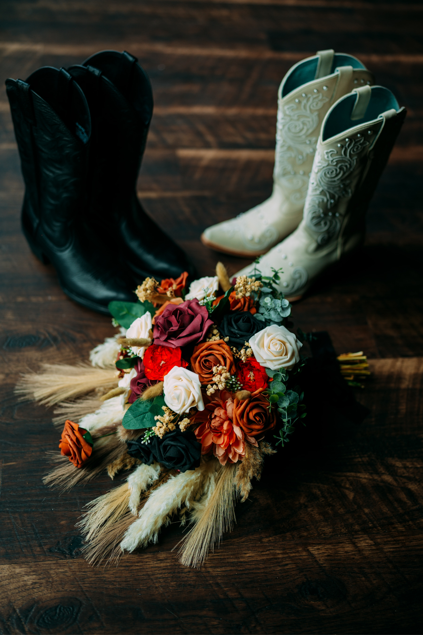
Width across the white cowboy boot at (337, 188), please. [mm] No need to be exact.
102 mm
What's the black cowboy boot at (63, 189)'s width in mm? No need to be exact.
102 mm
Let me know the length of the black cowboy boot at (63, 189). [mm] No need to be exact.
394 mm
